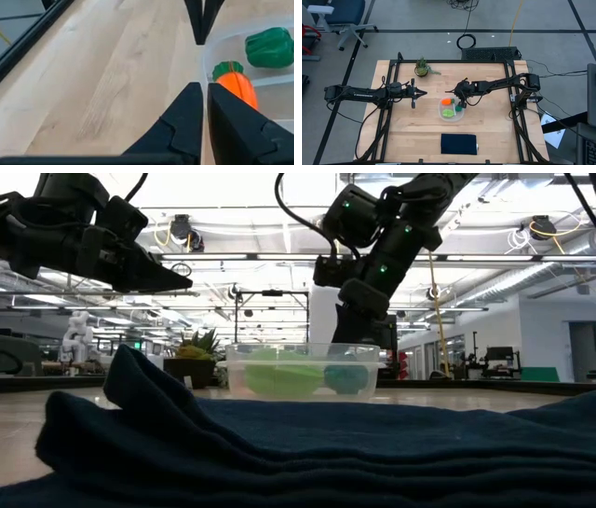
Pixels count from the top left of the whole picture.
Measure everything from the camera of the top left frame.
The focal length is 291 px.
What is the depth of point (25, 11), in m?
2.639
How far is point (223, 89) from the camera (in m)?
0.101
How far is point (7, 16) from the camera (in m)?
2.607
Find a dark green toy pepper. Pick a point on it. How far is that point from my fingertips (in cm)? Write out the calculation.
Where the fingertips would meet: at (206, 98), depth ~ 11.0 cm
Dark green toy pepper: at (270, 49), depth ~ 32.8 cm
Forward = object depth - fingertip depth = 32.8 - 11.0 = 21.8 cm
Right of the fingertips ~ 9.2 cm
Down from the fingertips ~ -1.7 cm
Total distance = sqrt(forward**2 + right**2 + down**2) = sqrt(21.8**2 + 9.2**2 + (-1.7)**2) = 23.7 cm
